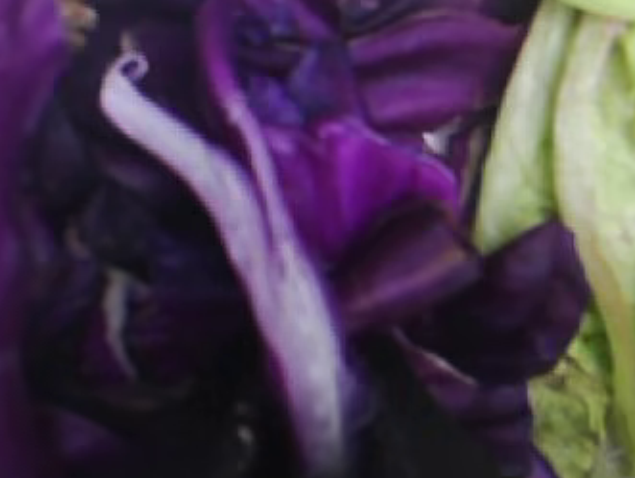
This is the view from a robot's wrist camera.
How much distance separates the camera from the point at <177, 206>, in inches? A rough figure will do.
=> It's roughly 5 inches from the lens.
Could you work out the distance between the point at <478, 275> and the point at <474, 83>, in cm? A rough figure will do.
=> Estimated: 3 centimeters.
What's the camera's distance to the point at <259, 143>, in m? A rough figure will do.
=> Its depth is about 0.11 meters.
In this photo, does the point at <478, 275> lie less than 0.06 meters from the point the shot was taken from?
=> nope
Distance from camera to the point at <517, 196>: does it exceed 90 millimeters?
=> yep
